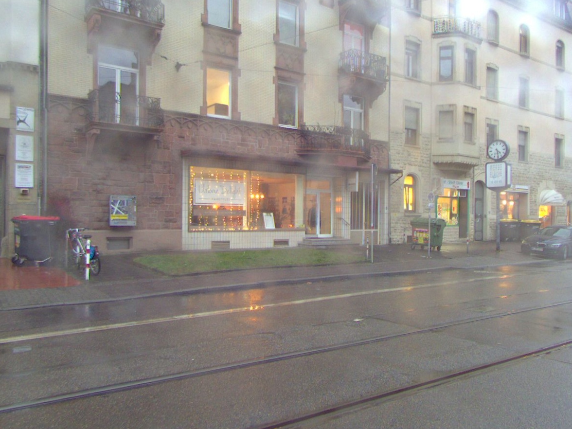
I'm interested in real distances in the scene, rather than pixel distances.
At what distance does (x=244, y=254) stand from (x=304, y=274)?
8.66 feet

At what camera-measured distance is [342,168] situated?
2301cm

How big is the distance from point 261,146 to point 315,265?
7.68m

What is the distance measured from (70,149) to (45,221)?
3.76 metres

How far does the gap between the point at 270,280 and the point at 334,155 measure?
1124 centimetres

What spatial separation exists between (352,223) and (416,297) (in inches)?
586

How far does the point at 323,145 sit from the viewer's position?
70.4 feet

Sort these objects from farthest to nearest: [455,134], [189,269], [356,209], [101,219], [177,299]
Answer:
[455,134] > [356,209] > [177,299] > [101,219] > [189,269]

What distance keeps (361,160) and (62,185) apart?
14.0m

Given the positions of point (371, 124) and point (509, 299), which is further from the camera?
point (371, 124)

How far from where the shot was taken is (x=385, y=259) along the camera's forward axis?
16.2m

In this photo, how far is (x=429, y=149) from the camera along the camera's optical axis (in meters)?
26.9

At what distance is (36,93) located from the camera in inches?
588

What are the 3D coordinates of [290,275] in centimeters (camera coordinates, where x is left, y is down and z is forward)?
(-11, 146, 1200)

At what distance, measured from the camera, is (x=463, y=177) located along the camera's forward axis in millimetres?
28726

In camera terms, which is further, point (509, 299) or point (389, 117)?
point (389, 117)

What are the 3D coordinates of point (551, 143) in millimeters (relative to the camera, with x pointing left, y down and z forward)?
(-19220, -4988, 35637)

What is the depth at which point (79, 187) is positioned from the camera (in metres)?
15.8

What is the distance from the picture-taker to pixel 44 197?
15.0 m

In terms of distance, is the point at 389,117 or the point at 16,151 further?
the point at 389,117

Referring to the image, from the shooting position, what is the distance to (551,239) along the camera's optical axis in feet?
71.9

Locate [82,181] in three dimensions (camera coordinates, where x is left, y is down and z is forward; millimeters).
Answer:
(6869, -1072, 15882)

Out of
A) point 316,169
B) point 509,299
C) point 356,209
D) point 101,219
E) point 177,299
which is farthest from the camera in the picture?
point 356,209
